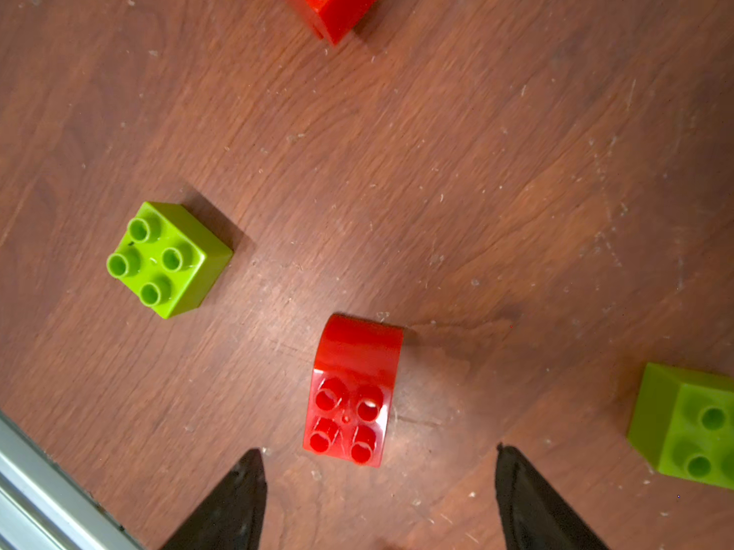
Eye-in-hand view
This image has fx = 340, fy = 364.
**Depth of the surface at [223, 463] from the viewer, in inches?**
around 6.4in

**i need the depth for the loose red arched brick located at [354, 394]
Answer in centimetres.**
around 12.6cm

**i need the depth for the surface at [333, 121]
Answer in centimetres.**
around 13.5cm

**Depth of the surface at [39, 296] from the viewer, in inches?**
around 6.6in

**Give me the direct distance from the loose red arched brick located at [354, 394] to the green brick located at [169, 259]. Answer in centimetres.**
around 8.4cm

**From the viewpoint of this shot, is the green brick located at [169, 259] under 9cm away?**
no

